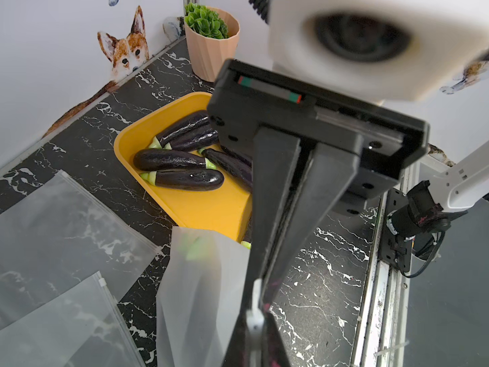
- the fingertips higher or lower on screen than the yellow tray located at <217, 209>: lower
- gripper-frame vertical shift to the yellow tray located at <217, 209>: 14.0 centimetres down
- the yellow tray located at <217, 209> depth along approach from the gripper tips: 33.6 centimetres
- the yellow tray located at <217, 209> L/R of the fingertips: left
